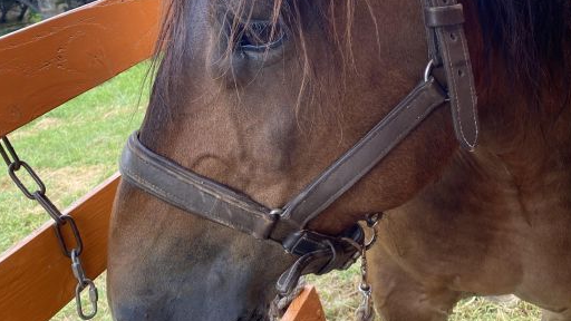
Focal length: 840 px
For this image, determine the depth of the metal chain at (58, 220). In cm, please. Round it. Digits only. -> 115
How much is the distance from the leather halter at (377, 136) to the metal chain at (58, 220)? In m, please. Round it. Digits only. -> 0.48
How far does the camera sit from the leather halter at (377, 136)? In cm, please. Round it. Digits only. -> 96
